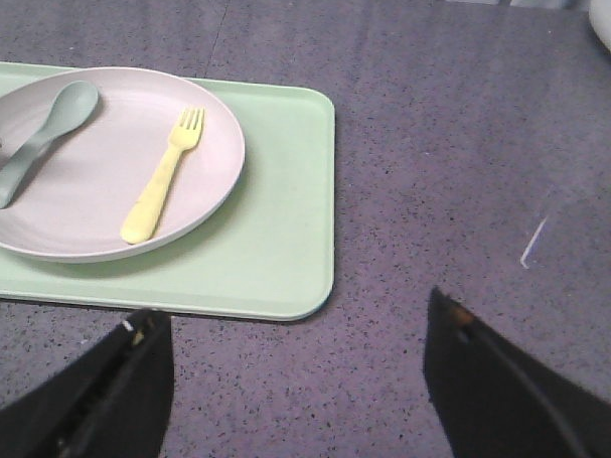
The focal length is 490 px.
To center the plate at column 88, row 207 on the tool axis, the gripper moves 16 centimeters left and 7 centimeters down.
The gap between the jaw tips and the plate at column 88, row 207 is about 32 centimeters.
